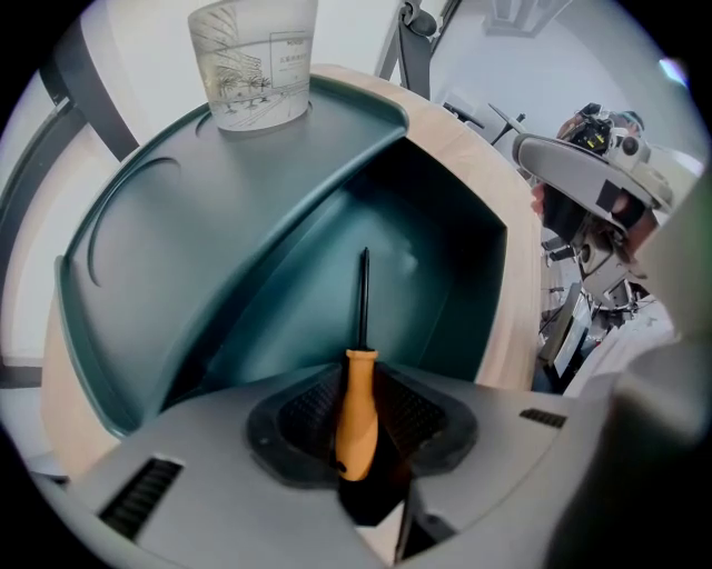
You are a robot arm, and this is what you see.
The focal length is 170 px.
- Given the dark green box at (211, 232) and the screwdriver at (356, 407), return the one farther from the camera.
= screwdriver
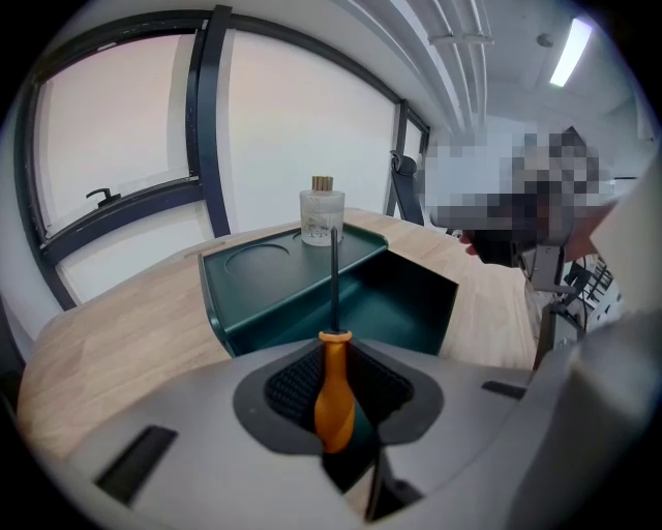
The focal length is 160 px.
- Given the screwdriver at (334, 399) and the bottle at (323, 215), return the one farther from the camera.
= bottle
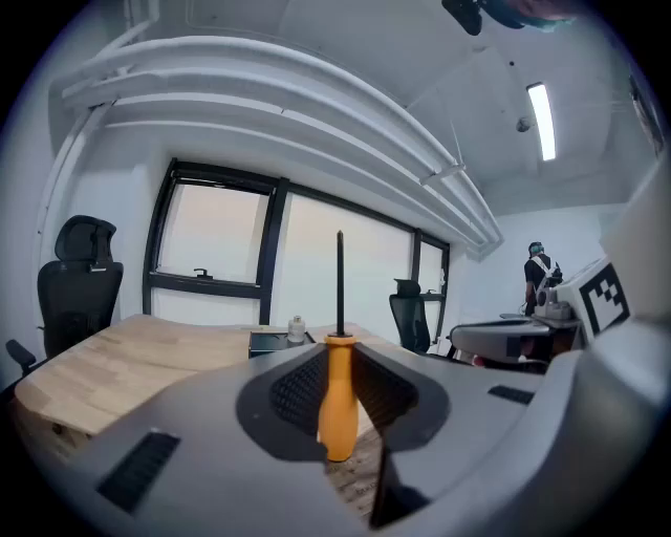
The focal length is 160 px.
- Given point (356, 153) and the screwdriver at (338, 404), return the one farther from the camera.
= point (356, 153)
